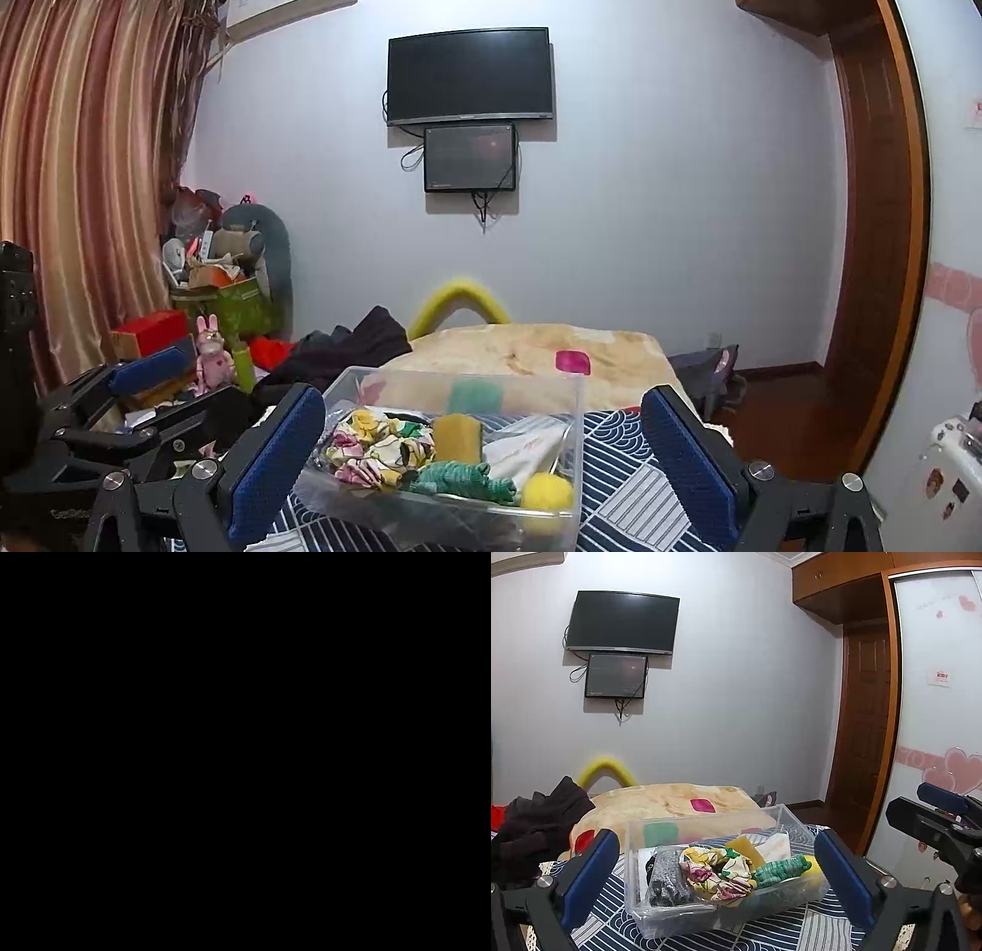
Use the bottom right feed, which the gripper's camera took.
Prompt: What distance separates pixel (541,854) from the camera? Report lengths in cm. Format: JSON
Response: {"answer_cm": 48.4}

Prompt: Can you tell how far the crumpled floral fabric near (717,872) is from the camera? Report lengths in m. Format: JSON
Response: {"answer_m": 0.223}

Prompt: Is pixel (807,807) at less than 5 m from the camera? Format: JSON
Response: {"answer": true}

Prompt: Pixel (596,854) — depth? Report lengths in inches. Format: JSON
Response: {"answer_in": 3.3}

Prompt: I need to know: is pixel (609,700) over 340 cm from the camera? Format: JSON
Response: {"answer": false}

